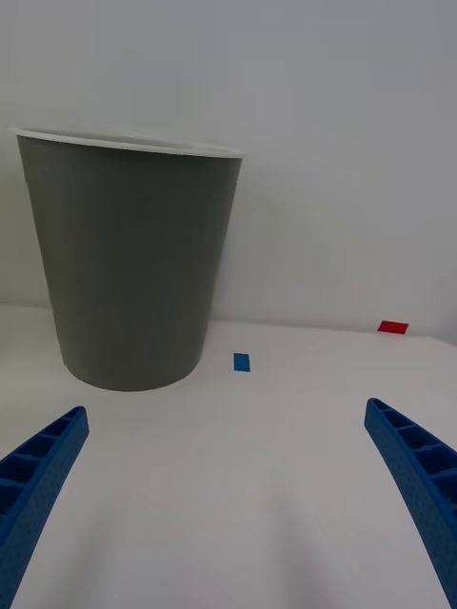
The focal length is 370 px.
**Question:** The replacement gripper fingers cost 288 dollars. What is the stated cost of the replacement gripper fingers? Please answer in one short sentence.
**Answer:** The replacement gripper fingers cost 288 dollars.

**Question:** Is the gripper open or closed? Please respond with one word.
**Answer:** Open

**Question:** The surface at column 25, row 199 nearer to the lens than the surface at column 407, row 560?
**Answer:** No.

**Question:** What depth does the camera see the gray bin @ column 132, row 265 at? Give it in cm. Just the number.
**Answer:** 30.8

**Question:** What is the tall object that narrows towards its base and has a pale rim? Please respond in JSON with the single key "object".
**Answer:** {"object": "cup"}

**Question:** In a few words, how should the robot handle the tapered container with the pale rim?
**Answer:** Grip gently to avoid crushing it.

